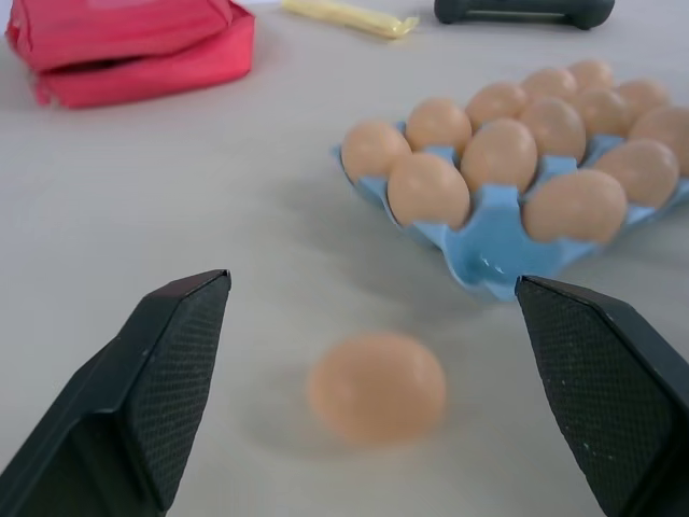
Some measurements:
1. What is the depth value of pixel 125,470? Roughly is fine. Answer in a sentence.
The camera is 59 millimetres from pixel 125,470.
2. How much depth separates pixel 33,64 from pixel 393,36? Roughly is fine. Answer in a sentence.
It's 127 millimetres deeper.
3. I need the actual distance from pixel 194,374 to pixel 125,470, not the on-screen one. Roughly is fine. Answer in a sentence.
It's about 21 millimetres.
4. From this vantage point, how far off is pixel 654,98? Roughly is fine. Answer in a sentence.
That's 269 millimetres.
